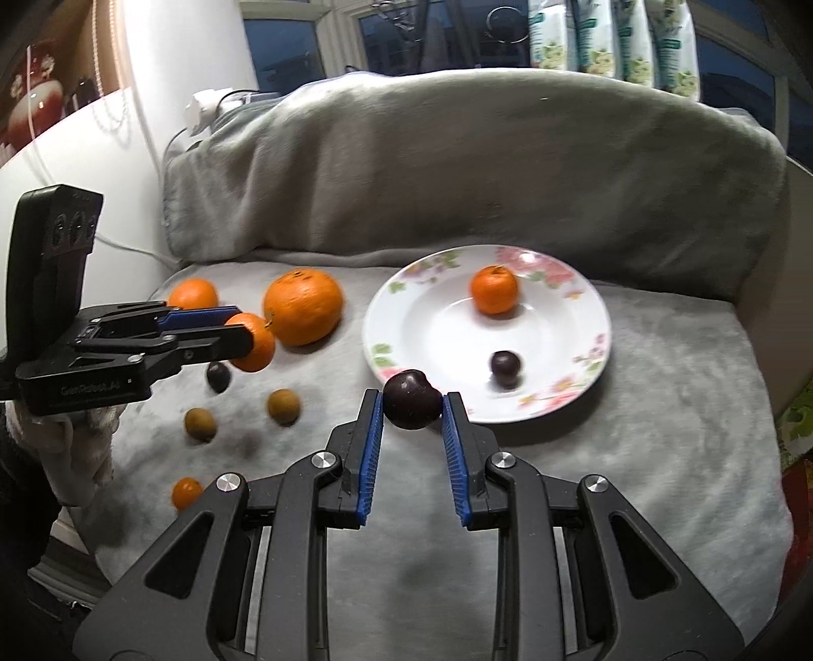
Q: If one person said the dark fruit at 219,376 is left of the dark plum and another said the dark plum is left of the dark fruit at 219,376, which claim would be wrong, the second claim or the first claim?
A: the second claim
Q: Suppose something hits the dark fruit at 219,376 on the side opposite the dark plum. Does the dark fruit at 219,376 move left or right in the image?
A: right
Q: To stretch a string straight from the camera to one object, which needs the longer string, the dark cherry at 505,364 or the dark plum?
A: the dark cherry
